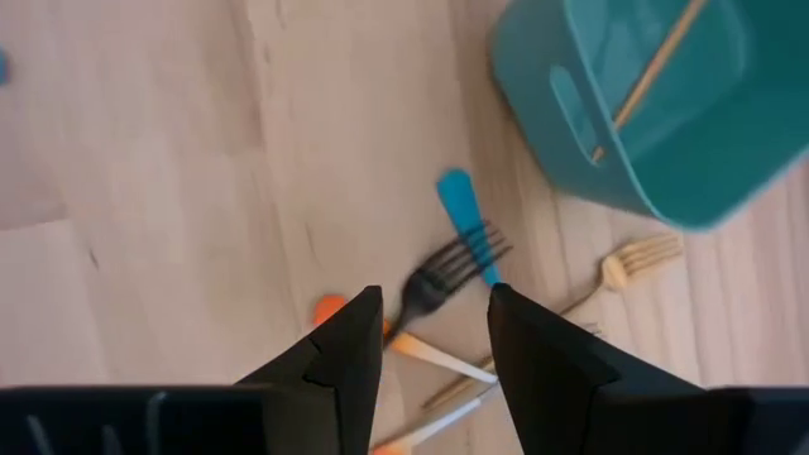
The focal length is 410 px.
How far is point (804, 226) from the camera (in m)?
0.305
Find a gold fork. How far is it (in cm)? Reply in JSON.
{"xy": [647, 253], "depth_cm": 26.5}
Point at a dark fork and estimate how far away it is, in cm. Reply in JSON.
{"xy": [464, 258], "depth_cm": 23.7}
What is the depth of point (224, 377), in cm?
20.7
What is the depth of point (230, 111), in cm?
20.4
